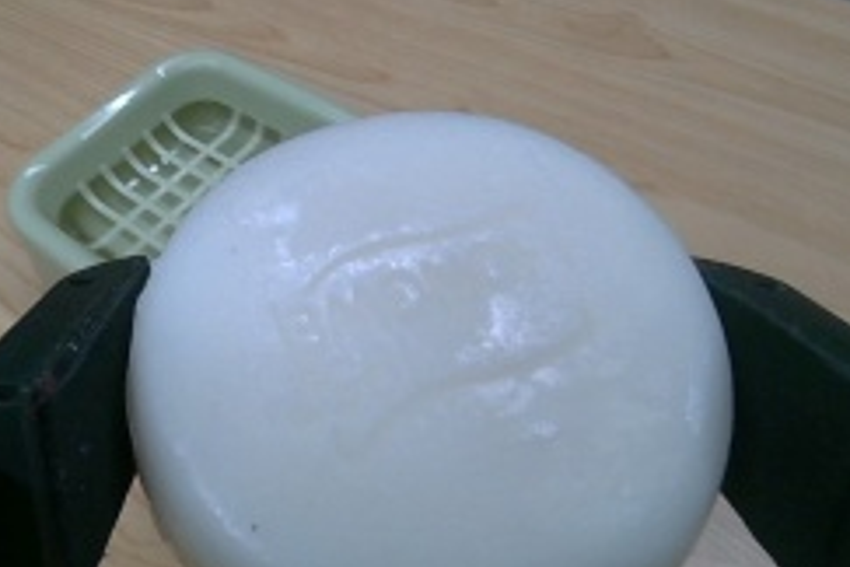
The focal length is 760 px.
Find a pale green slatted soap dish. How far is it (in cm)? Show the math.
Position in the image: (106, 194)
Edges: (30, 247), (274, 77)
Size in pixels = √((274 − 30)² + (247 − 77)²) = 297 px
Physical size ≈ 8.5 cm
Distance from the camera = focal length × physical size / size in pixels = 760 × 8.5 / 297 = 21.8 cm
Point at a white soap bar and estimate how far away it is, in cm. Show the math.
Position in the image: (428, 376)
Edges: (131, 402), (729, 402)
Size in pixels = 729 − 131 = 598 px
Physical size ≈ 6.1 cm
Distance from the camera = focal length × physical size / size in pixels = 760 × 6.1 / 598 = 7.8 cm
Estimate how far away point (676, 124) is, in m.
0.250
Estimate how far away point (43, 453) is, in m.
0.067
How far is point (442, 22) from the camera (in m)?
0.288
